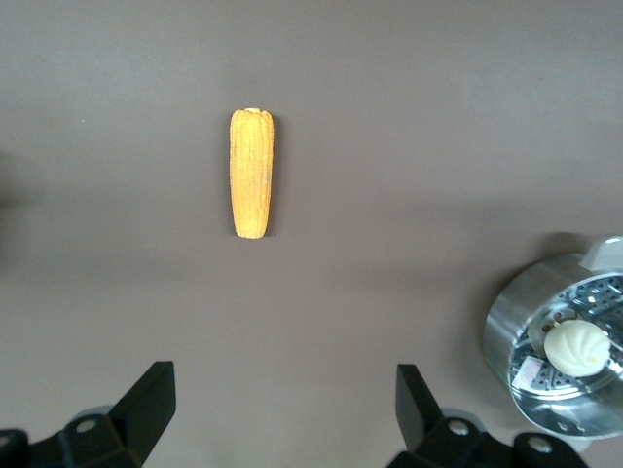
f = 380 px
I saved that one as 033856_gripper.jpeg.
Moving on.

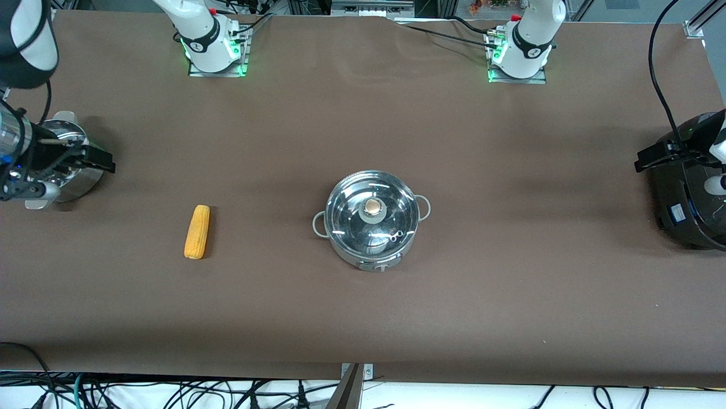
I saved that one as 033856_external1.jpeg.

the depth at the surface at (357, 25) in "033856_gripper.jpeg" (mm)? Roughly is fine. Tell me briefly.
Somewhere near 433 millimetres.
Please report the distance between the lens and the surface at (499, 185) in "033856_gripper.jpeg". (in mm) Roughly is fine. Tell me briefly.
487 millimetres, roughly.
